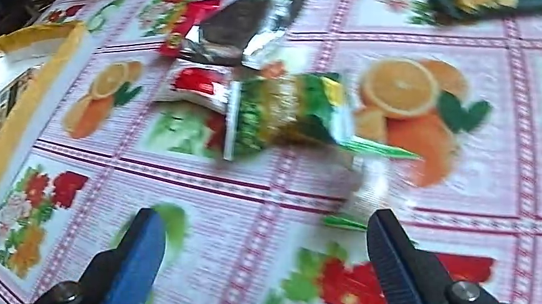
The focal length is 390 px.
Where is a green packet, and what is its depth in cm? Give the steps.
Position in the image: (306, 107)
Endpoints: (228, 121), (348, 103)
Span in pixels = √((348 − 228)² + (121 − 103)²) = 121 px
Real span ≈ 6.6 cm
Depth = focal length × real span ÷ span in pixels = 390 × 6.6 ÷ 121 = 21.3 cm
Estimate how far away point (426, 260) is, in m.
0.088
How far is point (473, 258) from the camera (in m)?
0.134
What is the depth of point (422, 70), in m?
0.210
